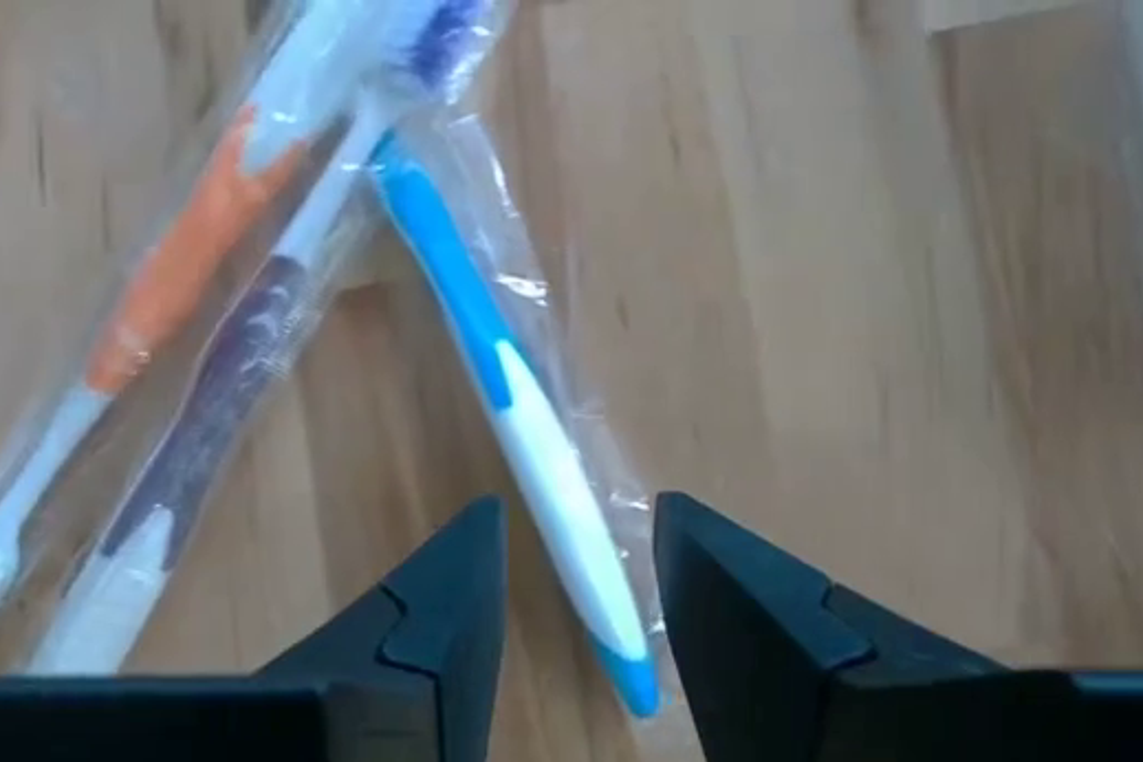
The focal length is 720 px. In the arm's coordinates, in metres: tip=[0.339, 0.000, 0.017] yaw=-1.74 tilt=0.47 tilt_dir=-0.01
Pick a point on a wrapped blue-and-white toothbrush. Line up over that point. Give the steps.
Wrapped blue-and-white toothbrush: pixel (514, 419)
Where the gripper would land: (590, 510)
Gap right in the image ≈ -0.013 m
Gap up in the image ≈ 0.016 m
Image right, in the arm's axes = (cos(yaw), sin(yaw)) = (cos(-1.74), sin(-1.74)) = (-0.168, -0.986)
Image up, in the arm's axes = (-sin(yaw), cos(yaw)) = (0.986, -0.168)
Move = gap right × image right + gap up × image up = -0.013 × (-0.168, -0.986) + 0.016 × (0.986, -0.168) = (0.018, 0.010) m
Goal = tip + move = (0.339, 0.000) + (0.018, 0.010) = (0.357, 0.010) m
Length of the move = √(0.018² + 0.010²) = 0.021 m
Lined up already (within 0.02 m)? 0.021 ≥ 0.02, so no
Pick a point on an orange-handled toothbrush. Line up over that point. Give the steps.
Orange-handled toothbrush: pixel (135, 351)
Where the gripper would land: (590, 510)
Gap right in the image ≈ -0.085 m
Gap up in the image ≈ 0.029 m
Image right, in the arm's axes = (cos(yaw), sin(yaw)) = (cos(-1.74), sin(-1.74)) = (-0.168, -0.986)
Image up, in the arm's axes = (-sin(yaw), cos(yaw)) = (0.986, -0.168)
Move = gap right × image right + gap up × image up = -0.085 × (-0.168, -0.986) + 0.029 × (0.986, -0.168) = (0.043, 0.079) m
Goal = tip + move = (0.339, 0.000) + (0.043, 0.079) = (0.382, 0.079) m
Length of the move = √(0.043² + 0.079²) = 0.090 m
Lined up already (within 0.02 m)? 0.090 ≥ 0.02, so no
